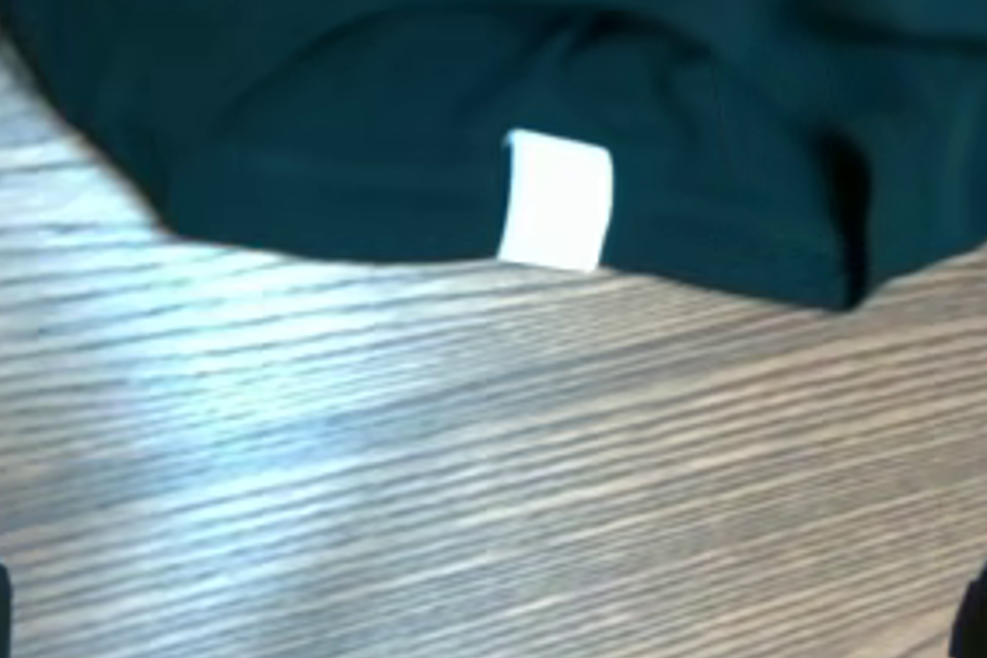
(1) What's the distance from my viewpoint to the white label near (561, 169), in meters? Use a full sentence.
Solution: From the viewpoint of this photo, the white label near (561, 169) is 0.292 m away.
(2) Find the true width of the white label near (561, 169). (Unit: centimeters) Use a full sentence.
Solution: Edge to edge, the white label near (561, 169) spans 2.6 cm.
